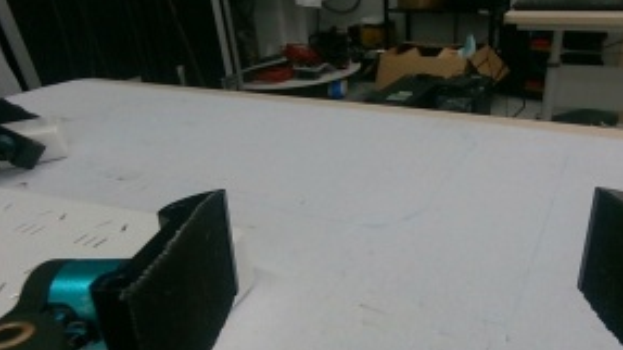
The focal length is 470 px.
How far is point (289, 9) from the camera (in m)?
3.376
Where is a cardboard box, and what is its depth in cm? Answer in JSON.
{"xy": [411, 59], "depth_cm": 256.0}
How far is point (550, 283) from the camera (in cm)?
22.6
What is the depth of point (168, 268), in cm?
7.9
